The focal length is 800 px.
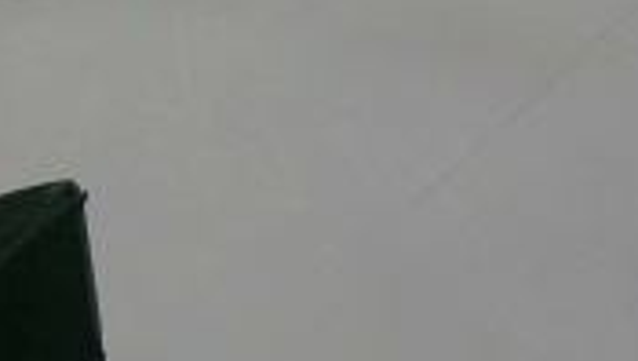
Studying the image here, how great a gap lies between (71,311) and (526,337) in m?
0.125

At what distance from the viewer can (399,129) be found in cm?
26.4

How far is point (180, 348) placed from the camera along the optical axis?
193 millimetres

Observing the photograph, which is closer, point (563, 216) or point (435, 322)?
point (435, 322)

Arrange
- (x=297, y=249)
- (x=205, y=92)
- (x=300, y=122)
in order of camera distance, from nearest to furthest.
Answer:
(x=297, y=249), (x=300, y=122), (x=205, y=92)

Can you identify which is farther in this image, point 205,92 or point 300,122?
point 205,92

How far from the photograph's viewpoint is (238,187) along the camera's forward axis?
0.799ft

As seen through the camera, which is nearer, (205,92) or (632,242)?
(632,242)

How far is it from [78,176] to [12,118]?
49mm

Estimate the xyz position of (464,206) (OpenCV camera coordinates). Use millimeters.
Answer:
(43, 7, 227)

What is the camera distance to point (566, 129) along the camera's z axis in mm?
256

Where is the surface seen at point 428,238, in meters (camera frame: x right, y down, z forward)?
(0.031, 0.016, 0.217)

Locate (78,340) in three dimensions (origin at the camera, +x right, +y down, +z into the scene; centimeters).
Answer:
(-2.6, 1.7, 8.9)

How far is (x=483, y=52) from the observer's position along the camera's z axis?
0.303 meters

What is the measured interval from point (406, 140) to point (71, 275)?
180mm

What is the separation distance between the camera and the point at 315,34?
0.326 metres

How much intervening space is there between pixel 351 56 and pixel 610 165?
0.370 feet

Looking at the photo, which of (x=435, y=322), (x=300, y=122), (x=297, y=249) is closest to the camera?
(x=435, y=322)

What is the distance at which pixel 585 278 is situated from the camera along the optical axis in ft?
0.653

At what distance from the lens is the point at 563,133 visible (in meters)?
0.254

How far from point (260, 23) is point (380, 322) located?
0.180 meters

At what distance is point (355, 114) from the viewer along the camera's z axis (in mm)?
273

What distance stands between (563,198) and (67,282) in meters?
0.171
